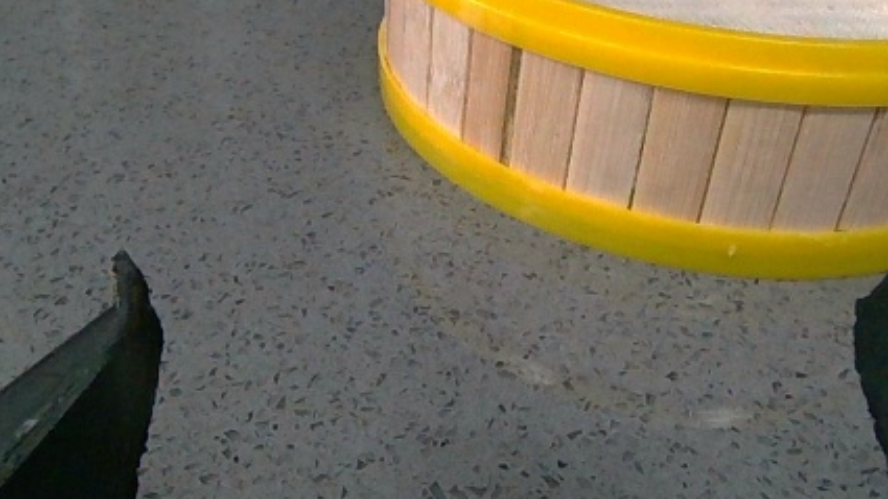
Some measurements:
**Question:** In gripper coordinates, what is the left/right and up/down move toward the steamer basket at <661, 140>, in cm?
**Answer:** 4.9 centimetres to the right / 3.2 centimetres down

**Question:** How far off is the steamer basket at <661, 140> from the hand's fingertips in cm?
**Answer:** about 11.7 centimetres

